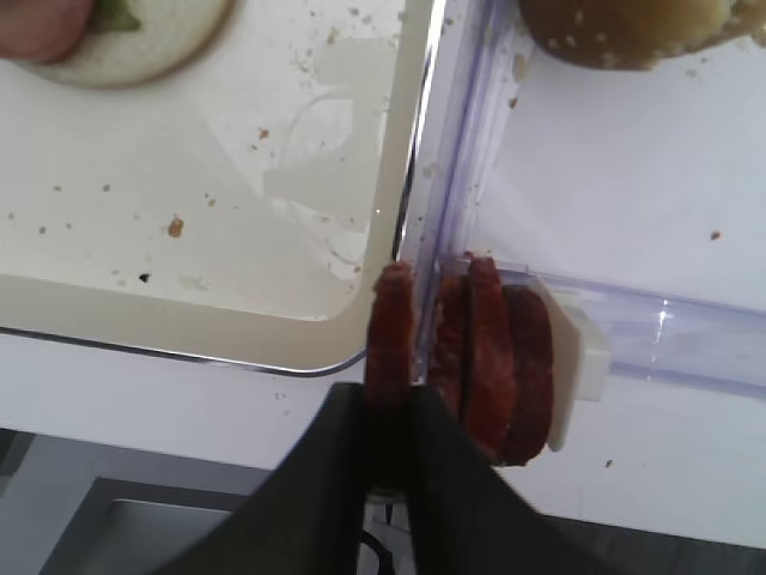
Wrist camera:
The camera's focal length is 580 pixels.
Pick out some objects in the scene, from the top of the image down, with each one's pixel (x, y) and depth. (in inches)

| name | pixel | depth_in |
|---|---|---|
| round bread slice | [171, 32] | 7.0 |
| bread bun | [594, 34] | 4.9 |
| beige tray | [241, 204] | 8.2 |

